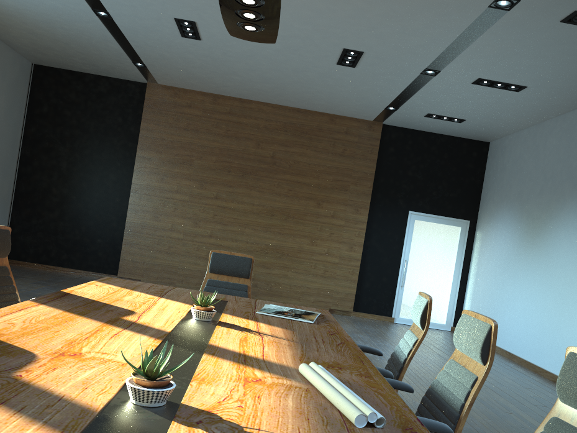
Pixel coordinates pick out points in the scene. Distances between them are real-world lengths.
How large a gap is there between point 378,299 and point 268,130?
3812 mm

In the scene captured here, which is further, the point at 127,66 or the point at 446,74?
the point at 127,66

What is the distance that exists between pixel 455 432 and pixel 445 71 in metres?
5.66

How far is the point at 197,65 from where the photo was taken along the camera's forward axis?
863cm

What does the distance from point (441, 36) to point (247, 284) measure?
345cm

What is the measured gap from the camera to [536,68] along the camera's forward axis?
6482 mm

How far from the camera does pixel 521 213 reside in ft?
29.0

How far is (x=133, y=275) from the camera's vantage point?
1014 cm

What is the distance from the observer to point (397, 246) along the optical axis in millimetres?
10497

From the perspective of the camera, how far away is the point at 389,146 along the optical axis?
1053cm

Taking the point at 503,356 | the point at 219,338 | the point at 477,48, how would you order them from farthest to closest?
the point at 503,356, the point at 477,48, the point at 219,338

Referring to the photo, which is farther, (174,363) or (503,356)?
(503,356)

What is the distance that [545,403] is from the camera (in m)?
5.77

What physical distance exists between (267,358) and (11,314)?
46.6 inches

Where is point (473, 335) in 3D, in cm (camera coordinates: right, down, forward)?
(86, 55, 251)

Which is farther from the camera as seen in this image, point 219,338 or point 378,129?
point 378,129

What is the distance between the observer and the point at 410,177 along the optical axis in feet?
34.6

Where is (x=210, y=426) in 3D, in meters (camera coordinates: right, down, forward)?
(-0.21, 0.58, 1.49)

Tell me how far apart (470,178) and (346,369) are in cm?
892

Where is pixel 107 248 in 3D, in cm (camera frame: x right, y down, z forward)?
(-336, 60, 1023)

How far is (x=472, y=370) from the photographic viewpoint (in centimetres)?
248

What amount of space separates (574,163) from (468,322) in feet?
19.4

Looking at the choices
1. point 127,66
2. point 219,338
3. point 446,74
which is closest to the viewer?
point 219,338
